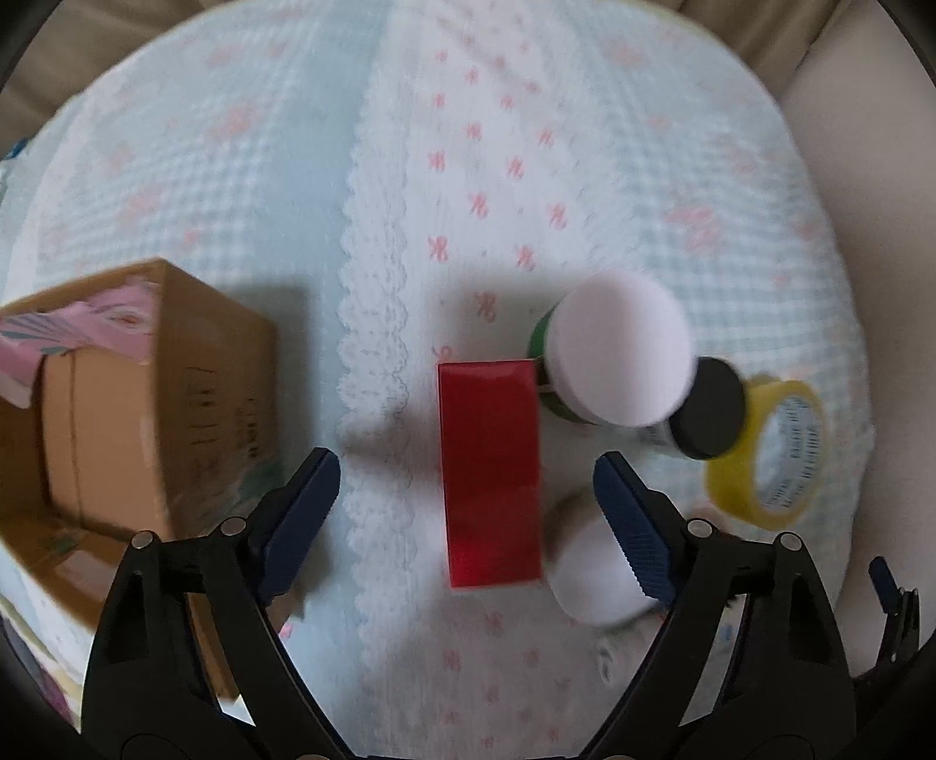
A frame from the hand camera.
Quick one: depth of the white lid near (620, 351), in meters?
Approx. 0.122 m.
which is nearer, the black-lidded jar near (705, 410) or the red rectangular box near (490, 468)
The red rectangular box.
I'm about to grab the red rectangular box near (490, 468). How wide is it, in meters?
Approx. 0.030 m.
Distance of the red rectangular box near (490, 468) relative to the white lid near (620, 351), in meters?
Approx. 0.062 m.
